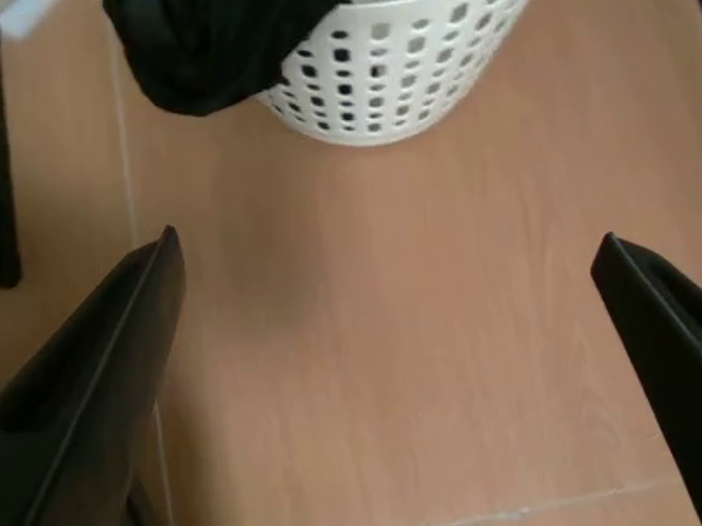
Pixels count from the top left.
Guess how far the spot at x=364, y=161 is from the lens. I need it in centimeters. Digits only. 76
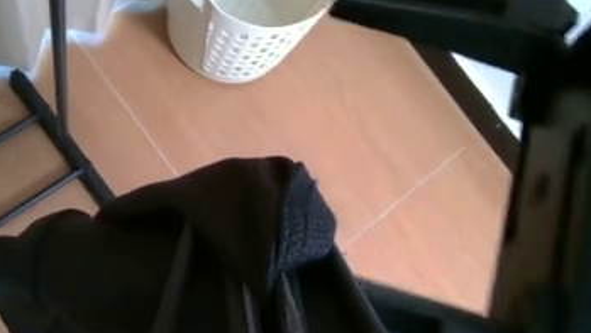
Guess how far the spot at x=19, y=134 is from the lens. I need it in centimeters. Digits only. 121
